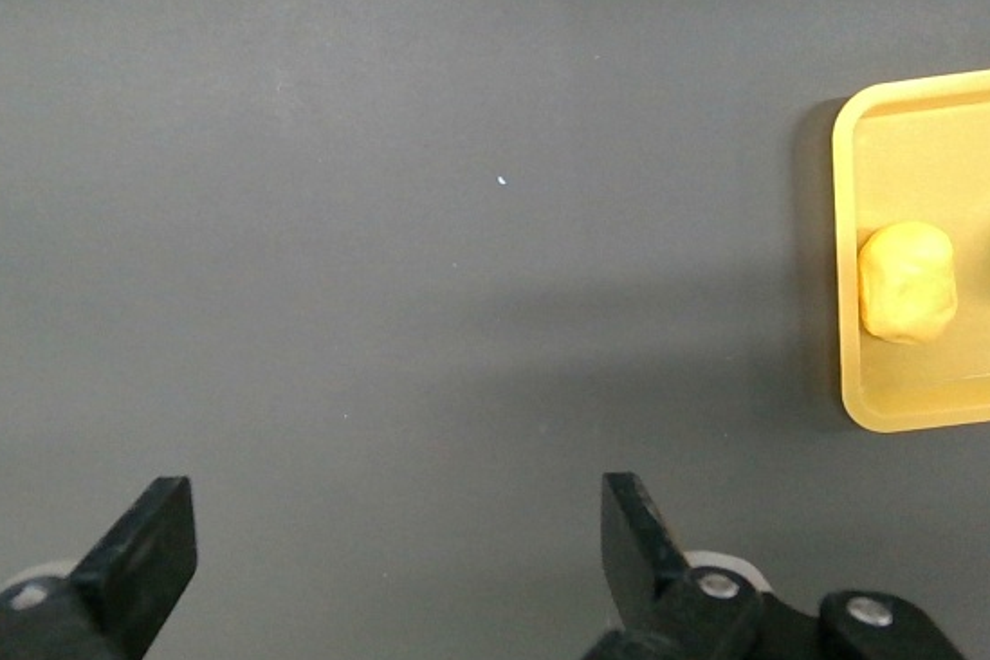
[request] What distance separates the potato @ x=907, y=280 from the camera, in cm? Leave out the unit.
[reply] 49.3
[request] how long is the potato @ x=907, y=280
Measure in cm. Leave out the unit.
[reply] 8.7
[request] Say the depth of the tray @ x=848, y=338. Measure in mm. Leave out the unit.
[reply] 523
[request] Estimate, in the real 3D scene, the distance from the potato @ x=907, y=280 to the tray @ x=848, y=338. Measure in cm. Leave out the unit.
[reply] 5.9
